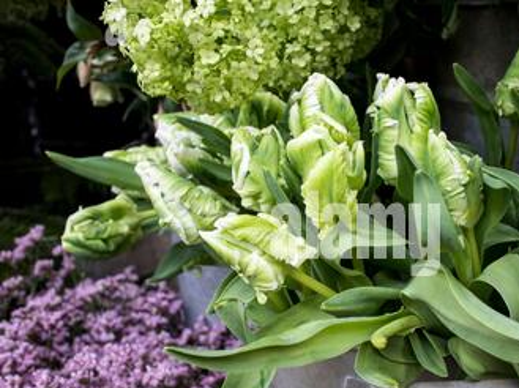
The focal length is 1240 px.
If you measured straight from the tulip bud @ (257,249) to the tulip stem @ (311,283) with a ruler, what would you get? (in m) Round it. Leave out the unit.
0.08
How far should the jaws open to grab the tulip stem @ (311,283)? (in m) Round it. Leave out the unit.
0.01
Before I do anything, I need to know how wide the tulip bud @ (257,249) is. (in m) Round it. Leave out the unit.
0.06
How far does the tulip bud @ (257,249) extend at its longest? (in m) Round it. Leave out the unit.
0.08
